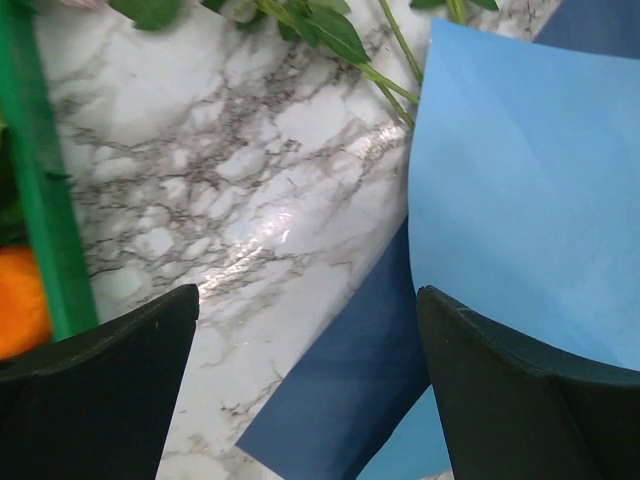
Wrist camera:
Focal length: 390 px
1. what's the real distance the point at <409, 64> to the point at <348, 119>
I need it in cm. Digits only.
6.6
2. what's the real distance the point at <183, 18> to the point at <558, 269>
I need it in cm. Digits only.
36.6
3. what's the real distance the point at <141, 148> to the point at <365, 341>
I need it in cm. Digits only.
23.7
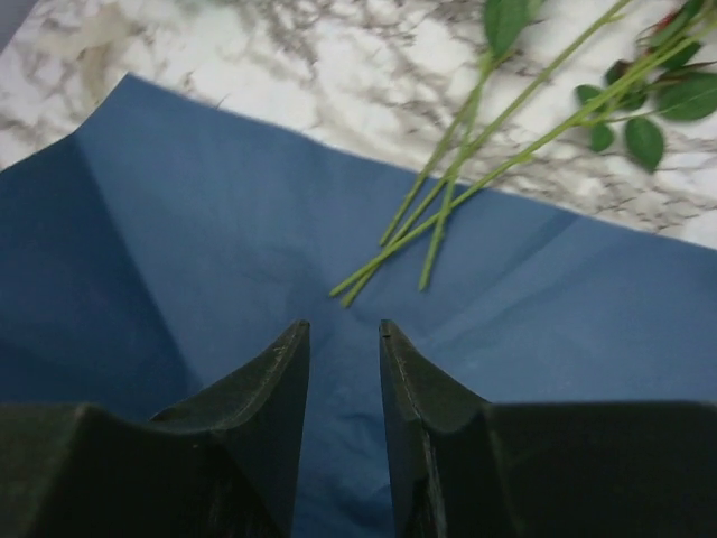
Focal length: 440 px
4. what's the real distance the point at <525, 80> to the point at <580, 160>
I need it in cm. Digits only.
8.0
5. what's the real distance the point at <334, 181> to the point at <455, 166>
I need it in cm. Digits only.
10.3
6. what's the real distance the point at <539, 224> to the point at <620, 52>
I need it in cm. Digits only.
14.9
